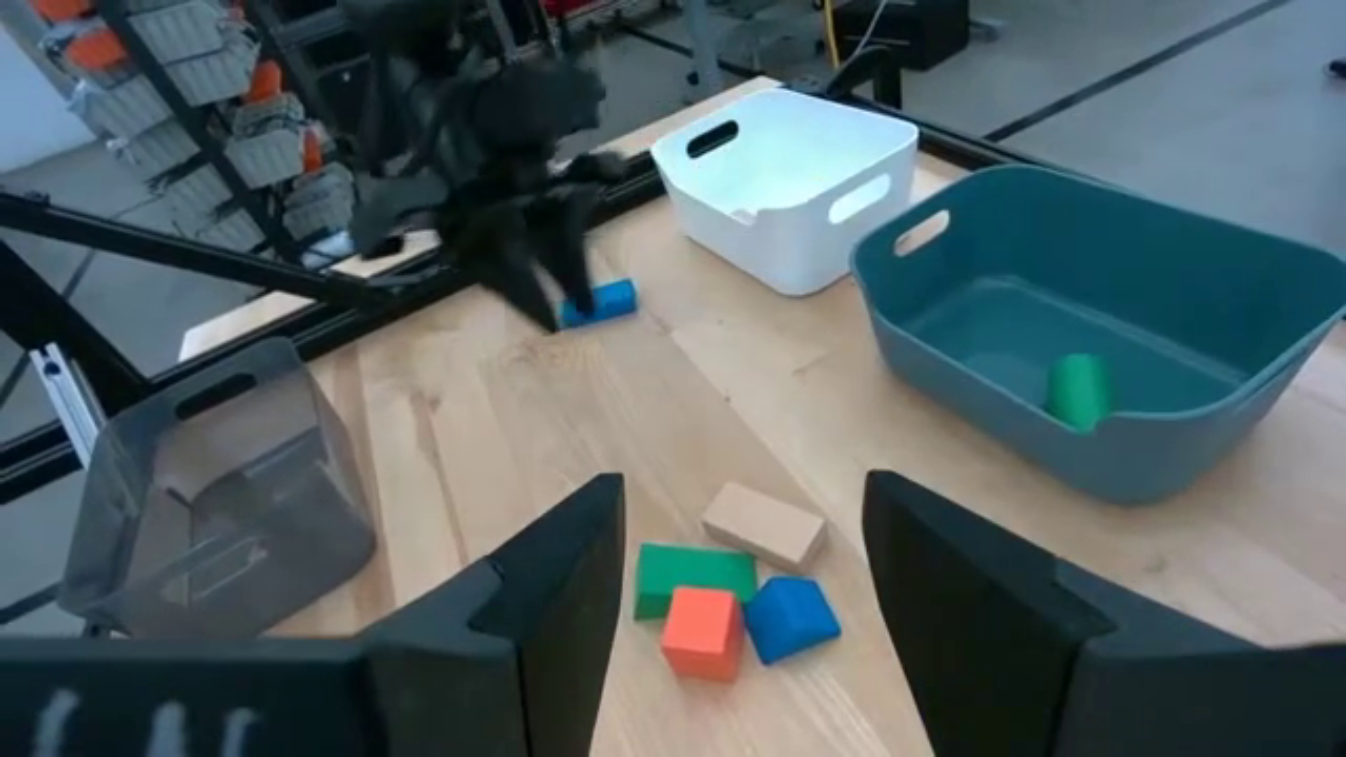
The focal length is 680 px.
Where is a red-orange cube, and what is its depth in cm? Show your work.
Position in the image: (703, 627)
Edge pixels: (696, 678), (710, 588)
Apparent span = sqrt((710 - 696)^2 + (678 - 588)^2) = 91 px
Physical span ≈ 4.0 cm
Distance from the camera = focal length * physical span / apparent span = 680 * 4.0 / 91 = 29.9 cm
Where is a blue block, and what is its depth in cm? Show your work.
Position in the image: (787, 617)
Edge pixels: (747, 630), (825, 599)
Apparent span = sqrt((825 - 747)^2 + (630 - 599)^2) = 84 px
Physical span ≈ 3.9 cm
Distance from the camera = focal length * physical span / apparent span = 680 * 3.9 / 84 = 31.6 cm
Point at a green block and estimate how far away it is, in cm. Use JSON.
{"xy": [676, 566], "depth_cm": 34.3}
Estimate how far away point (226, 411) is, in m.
0.51
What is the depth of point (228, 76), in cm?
225.4
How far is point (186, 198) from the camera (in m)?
2.31
